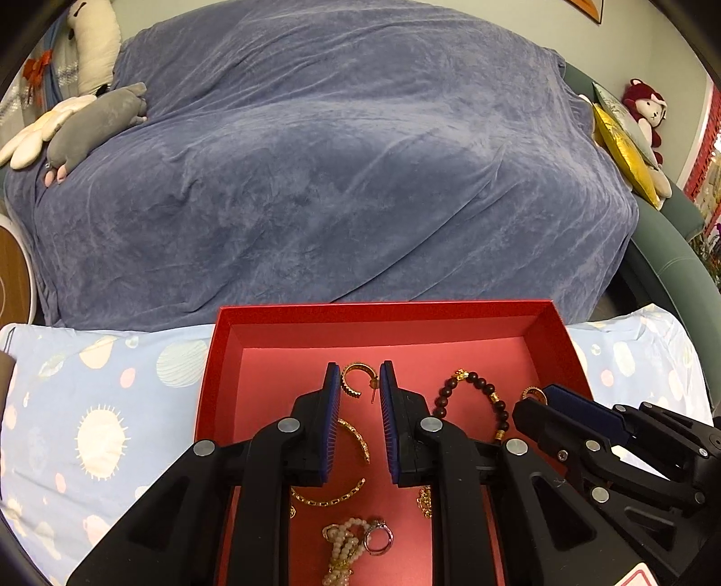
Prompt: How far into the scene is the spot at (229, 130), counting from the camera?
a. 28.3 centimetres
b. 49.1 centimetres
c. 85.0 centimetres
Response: b. 49.1 centimetres

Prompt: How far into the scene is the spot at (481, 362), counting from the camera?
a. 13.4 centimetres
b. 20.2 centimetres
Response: b. 20.2 centimetres

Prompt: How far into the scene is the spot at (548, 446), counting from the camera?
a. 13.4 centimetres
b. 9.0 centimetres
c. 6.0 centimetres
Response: b. 9.0 centimetres

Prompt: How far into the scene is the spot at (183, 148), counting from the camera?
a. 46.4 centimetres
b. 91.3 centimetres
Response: a. 46.4 centimetres

